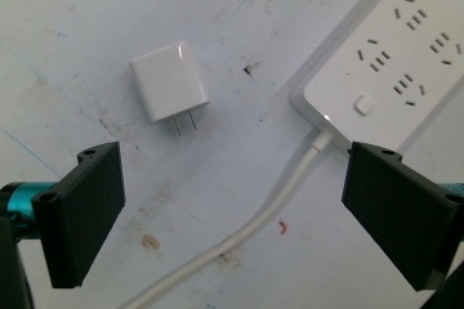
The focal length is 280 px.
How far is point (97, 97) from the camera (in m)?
0.226
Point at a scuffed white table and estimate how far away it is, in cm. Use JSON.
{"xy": [32, 77], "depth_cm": 22.3}
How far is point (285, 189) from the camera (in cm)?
22.7
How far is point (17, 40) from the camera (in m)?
0.221
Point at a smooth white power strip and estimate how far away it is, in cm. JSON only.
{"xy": [386, 71], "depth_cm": 20.9}
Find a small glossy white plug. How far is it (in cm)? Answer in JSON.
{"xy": [169, 80], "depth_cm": 20.1}
